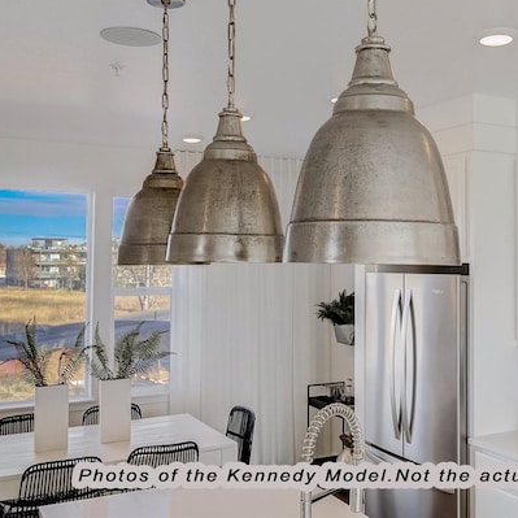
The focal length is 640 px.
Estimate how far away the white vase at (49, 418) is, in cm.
351.8
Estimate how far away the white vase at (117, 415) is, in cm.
371.9
